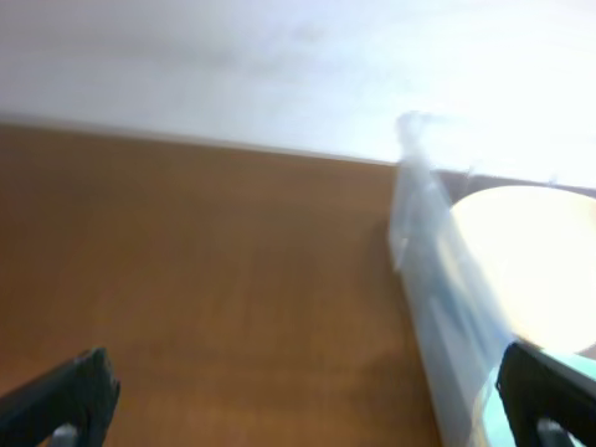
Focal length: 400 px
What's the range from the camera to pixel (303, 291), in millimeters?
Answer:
around 377 mm
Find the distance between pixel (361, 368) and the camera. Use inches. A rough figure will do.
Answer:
around 12 in
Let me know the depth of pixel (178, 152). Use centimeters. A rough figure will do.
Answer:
around 60 cm
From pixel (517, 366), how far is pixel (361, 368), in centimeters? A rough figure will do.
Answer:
around 24 cm
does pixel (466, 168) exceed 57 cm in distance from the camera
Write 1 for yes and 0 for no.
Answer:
0
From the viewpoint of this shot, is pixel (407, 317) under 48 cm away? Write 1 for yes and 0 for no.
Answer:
1
